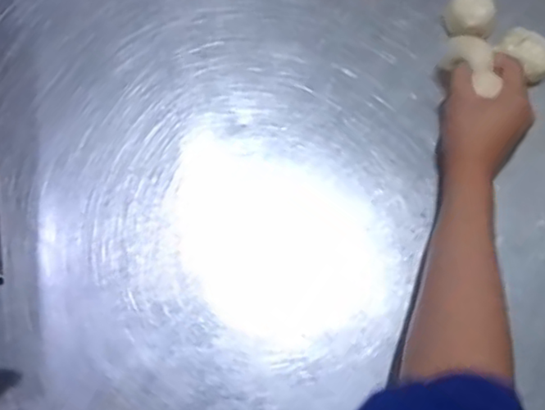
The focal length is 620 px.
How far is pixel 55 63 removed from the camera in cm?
67.1

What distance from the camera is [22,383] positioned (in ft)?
1.97

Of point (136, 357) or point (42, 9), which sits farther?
point (42, 9)

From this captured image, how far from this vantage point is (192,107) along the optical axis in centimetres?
65.7

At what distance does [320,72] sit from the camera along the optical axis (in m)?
0.67

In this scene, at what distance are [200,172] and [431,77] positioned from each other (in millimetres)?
273

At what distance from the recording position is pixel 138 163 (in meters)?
0.64

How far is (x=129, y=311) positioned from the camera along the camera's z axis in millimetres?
604

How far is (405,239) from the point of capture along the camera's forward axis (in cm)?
61.7

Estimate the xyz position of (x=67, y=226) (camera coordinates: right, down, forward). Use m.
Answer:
(-0.209, 0.022, 0.630)

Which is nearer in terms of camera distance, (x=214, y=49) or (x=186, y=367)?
(x=186, y=367)

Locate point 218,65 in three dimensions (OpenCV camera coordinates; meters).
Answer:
(-0.059, -0.153, 0.667)

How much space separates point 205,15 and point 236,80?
0.292 ft

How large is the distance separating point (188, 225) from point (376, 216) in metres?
0.19

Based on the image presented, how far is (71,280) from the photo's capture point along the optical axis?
2.018ft

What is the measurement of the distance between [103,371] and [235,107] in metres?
0.30

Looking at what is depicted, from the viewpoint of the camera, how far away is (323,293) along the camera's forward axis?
608mm

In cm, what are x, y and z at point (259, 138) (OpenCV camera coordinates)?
(-1.4, -7.1, 65.1)

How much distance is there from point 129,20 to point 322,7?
0.719 ft

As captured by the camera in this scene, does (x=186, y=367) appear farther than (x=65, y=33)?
No

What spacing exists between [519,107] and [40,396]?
20.83 inches
